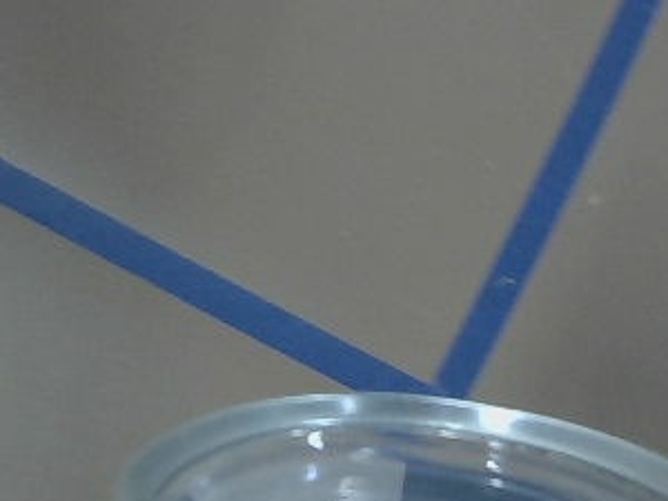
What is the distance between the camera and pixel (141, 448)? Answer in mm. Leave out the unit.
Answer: 263
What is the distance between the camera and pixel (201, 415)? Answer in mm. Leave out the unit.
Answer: 265
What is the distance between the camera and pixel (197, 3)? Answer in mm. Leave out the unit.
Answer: 272
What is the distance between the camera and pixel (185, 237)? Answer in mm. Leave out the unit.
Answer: 269
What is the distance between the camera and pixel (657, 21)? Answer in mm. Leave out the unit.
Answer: 283
